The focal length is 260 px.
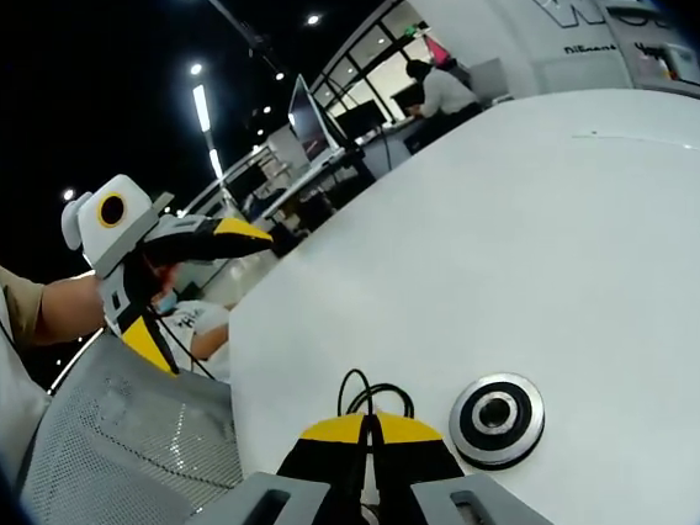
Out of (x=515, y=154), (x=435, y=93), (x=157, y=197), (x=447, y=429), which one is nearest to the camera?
(x=447, y=429)

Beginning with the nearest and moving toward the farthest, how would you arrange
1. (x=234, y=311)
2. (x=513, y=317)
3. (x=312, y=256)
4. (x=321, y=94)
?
1. (x=513, y=317)
2. (x=312, y=256)
3. (x=234, y=311)
4. (x=321, y=94)

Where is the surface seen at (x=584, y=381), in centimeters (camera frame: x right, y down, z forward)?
(10.8, 5.3, 7.4)

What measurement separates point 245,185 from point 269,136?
1801 millimetres

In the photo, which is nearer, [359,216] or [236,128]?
[359,216]

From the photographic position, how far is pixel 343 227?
47.6 cm

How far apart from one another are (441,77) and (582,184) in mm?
1917

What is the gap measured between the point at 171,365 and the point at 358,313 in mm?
163

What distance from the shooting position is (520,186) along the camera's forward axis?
9.35 inches

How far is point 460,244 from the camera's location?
0.223 m

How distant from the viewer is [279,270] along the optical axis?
20.12 inches

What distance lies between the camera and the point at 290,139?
458.0 cm

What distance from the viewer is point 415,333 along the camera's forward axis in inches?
6.75

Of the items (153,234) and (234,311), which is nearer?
(153,234)

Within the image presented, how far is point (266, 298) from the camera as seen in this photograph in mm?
418

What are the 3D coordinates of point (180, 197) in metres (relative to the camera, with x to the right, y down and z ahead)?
(-3.294, -1.310, 4.189)

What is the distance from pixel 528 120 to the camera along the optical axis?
427 millimetres

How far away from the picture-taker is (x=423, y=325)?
0.567 feet

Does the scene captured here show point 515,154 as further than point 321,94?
No

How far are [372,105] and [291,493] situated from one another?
287.6 cm

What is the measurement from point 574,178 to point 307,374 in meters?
0.330

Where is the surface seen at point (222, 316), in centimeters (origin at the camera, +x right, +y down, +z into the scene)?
(-44.6, 17.7, 81.6)

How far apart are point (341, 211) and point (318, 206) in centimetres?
275.9
